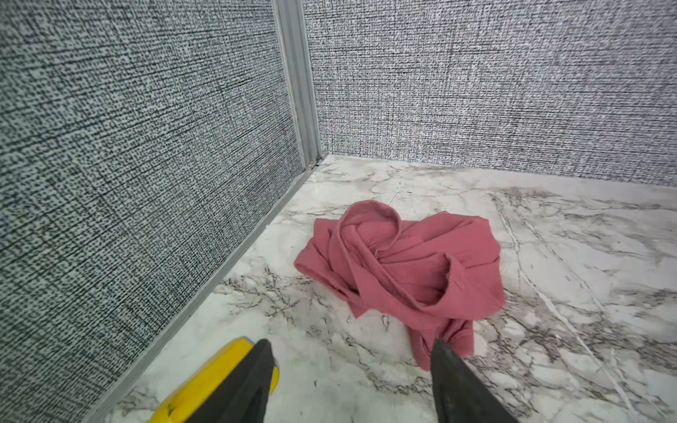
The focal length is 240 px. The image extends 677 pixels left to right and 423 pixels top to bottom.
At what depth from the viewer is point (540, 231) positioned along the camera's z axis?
0.326 metres

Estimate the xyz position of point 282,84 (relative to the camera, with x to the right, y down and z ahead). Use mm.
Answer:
(-132, -251, 479)

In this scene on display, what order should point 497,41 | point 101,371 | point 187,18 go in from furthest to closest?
point 497,41 > point 187,18 > point 101,371

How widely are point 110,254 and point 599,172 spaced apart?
2.429ft

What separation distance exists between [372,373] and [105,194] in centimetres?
30.7

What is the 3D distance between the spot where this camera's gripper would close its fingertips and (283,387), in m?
0.156

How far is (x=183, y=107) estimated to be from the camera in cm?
29.8

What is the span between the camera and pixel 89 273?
23.2cm

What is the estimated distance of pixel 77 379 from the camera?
23.4 centimetres

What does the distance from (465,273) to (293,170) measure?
17.29 inches

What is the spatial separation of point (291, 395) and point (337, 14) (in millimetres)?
536

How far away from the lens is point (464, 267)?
0.246 meters

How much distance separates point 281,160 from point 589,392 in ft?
1.725

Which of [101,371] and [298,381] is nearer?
[298,381]

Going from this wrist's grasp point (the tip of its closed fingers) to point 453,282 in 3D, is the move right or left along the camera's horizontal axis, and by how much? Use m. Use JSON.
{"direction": "right", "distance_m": 0.095}

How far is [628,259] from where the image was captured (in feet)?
0.926

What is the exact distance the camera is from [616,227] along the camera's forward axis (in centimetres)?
32.2

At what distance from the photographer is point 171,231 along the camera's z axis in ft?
0.999

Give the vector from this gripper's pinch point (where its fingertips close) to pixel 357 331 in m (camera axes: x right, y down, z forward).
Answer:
(0.011, 0.059, 0.149)

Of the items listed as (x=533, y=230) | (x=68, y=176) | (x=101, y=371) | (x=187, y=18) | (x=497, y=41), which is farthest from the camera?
(x=497, y=41)

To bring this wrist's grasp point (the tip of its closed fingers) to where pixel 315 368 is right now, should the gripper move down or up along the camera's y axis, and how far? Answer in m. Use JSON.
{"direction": "down", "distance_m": 0.080}

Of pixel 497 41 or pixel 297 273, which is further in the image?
pixel 497 41

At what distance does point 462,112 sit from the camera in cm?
45.5

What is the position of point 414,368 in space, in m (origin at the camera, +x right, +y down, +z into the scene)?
(0.060, 0.128, 0.214)

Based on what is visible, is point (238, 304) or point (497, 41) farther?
point (497, 41)

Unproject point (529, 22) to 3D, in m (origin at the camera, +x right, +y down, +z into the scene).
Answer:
(0.276, -0.278, 0.360)

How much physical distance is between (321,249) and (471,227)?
0.168 m
